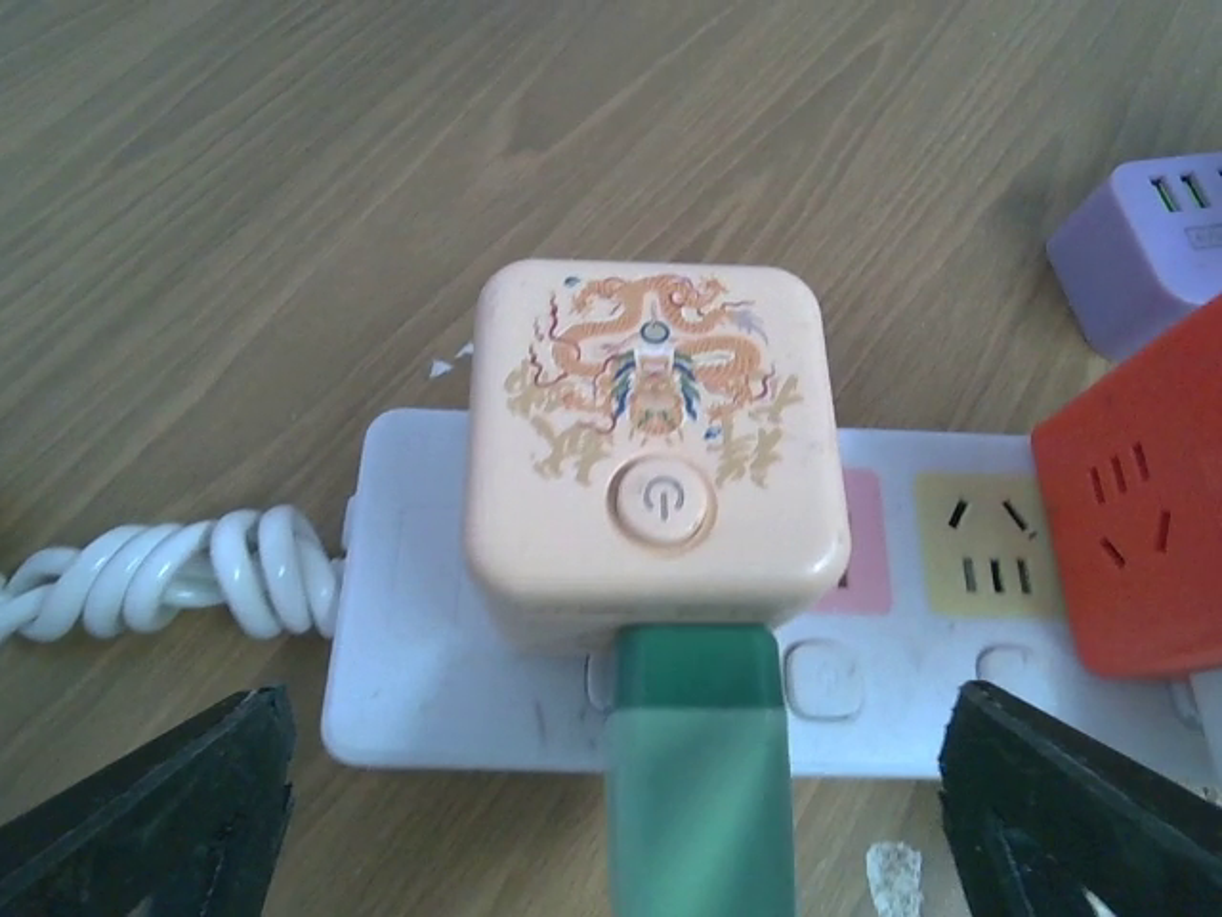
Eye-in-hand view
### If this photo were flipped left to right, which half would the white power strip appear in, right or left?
right

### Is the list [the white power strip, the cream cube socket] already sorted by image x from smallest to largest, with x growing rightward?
yes

